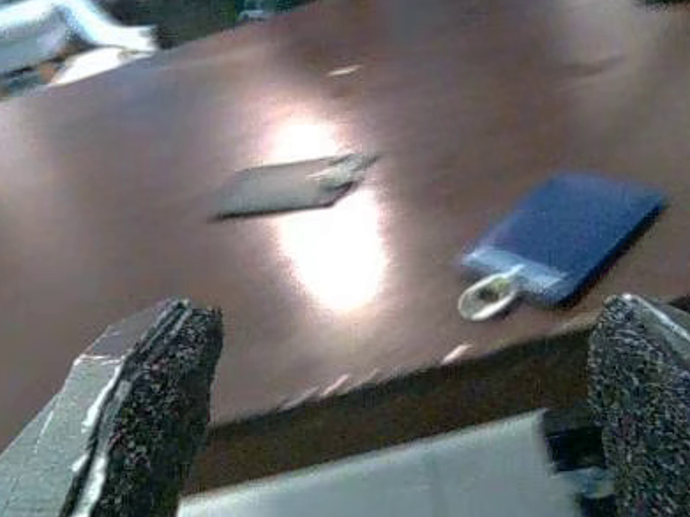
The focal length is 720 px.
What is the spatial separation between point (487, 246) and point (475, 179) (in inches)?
3.79

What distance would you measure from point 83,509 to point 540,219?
378mm

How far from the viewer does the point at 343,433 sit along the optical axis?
0.371 meters

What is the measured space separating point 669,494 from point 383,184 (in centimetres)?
44.1

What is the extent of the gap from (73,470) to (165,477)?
0.018 metres

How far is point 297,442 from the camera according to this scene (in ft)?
1.223

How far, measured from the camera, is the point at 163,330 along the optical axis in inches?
3.75

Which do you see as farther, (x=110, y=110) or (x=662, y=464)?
(x=110, y=110)

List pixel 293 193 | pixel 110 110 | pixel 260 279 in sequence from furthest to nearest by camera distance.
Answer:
1. pixel 110 110
2. pixel 293 193
3. pixel 260 279

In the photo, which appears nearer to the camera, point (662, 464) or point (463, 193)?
point (662, 464)

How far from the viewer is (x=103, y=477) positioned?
0.072 m

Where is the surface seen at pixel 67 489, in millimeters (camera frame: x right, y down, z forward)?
(-27, 22, 69)

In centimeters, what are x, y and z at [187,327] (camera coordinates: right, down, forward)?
(-2.2, 1.0, 10.1)

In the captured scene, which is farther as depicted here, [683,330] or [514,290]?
[514,290]

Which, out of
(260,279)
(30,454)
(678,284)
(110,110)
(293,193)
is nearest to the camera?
(30,454)

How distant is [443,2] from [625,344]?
2.538 ft

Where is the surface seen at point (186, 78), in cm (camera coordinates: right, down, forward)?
(-19.2, -21.7, 85.9)

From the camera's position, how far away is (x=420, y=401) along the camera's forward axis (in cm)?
36.3

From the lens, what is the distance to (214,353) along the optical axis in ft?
0.361

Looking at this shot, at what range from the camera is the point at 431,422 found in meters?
0.369

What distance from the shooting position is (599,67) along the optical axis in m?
0.562

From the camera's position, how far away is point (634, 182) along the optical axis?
1.426 feet

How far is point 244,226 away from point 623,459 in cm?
44.5
